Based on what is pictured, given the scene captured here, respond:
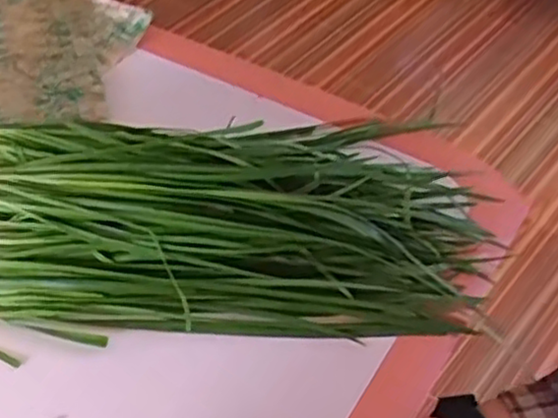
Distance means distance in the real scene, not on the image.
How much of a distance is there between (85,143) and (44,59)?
189mm

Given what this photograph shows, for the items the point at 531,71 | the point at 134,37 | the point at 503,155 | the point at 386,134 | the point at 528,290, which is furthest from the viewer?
the point at 531,71

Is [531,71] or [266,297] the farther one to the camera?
[531,71]

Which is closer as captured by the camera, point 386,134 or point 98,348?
point 98,348

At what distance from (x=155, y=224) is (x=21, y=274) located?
0.10 metres

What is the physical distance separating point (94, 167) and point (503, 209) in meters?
0.29

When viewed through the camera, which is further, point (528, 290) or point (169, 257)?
point (528, 290)

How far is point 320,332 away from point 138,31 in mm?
339

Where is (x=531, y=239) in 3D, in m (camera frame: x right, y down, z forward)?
(0.489, 0.060, 1.473)

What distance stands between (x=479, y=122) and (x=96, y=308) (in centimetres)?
214.5

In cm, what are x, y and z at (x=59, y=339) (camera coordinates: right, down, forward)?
(-14.2, 8.5, 46.7)

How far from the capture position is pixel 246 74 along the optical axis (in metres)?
0.65

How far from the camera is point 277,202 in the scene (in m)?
0.49

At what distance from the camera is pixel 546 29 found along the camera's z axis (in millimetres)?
2418

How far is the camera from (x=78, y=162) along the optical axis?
0.48 meters

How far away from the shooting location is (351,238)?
1.609 ft

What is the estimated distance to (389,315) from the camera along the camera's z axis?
48.3cm

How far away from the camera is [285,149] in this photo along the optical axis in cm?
52.9

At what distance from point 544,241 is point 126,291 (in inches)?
45.38

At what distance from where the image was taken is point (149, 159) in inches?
19.38

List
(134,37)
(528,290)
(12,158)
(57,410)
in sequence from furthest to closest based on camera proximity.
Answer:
(528,290)
(134,37)
(12,158)
(57,410)

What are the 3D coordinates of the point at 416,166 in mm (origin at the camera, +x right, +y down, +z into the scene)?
(103, -32, 568)

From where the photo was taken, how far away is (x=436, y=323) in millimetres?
488
